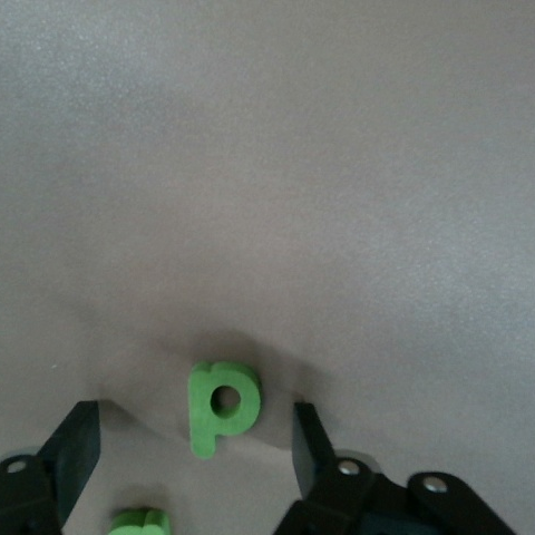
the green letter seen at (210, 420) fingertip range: 0.023 metres.
